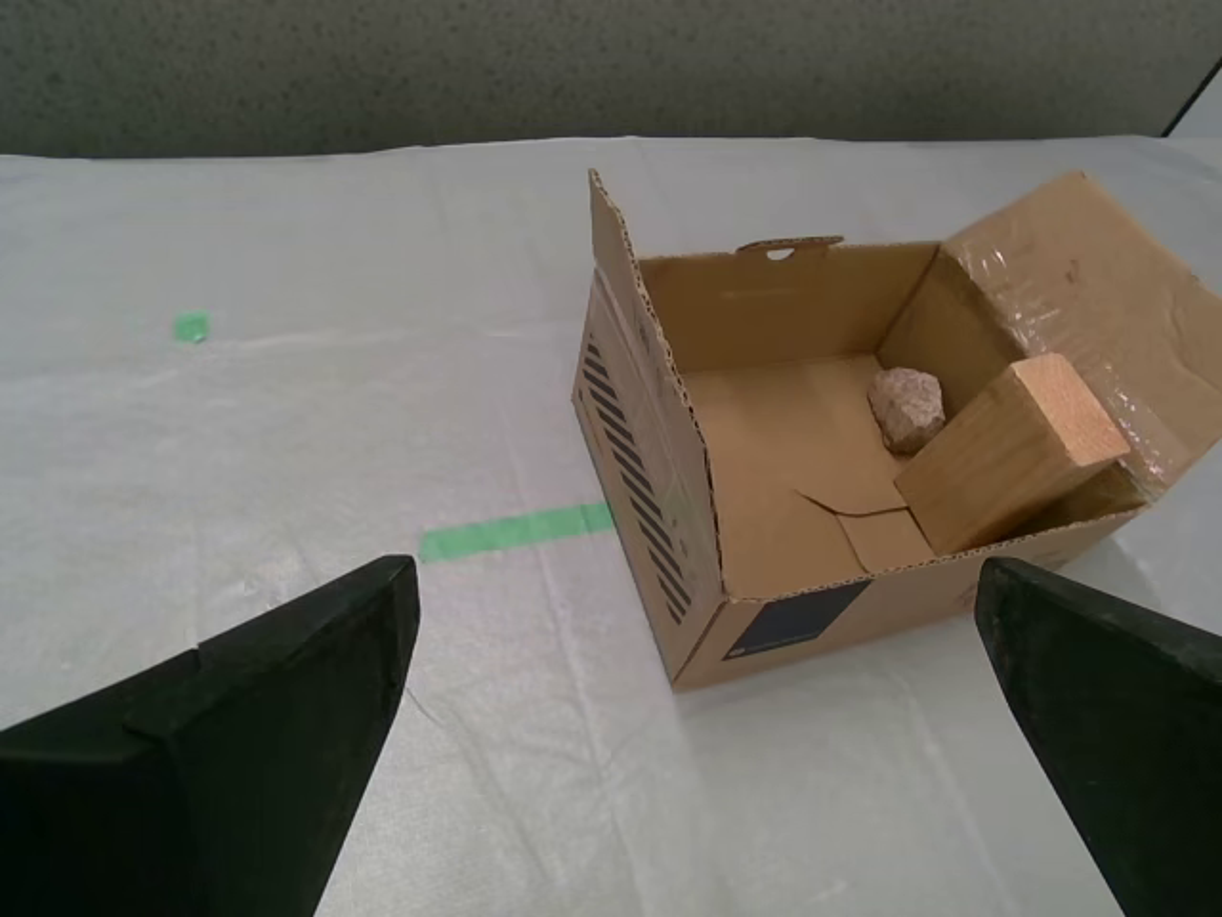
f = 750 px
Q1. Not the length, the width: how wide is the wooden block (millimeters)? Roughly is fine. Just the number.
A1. 61

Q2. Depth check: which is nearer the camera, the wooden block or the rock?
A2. wooden block

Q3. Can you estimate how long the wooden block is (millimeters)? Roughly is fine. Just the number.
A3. 112

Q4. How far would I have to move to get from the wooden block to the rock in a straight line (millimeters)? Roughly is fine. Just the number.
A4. 85

